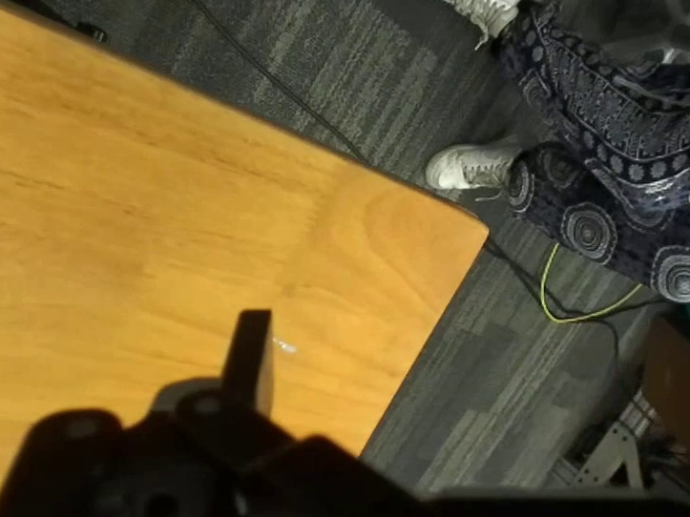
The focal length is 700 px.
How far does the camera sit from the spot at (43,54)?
0.213 m
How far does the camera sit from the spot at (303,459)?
0.094 m
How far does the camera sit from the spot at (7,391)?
0.260 m
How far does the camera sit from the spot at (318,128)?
1.321 m
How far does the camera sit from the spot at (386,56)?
1.322 m
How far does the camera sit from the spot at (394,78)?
1.352 m
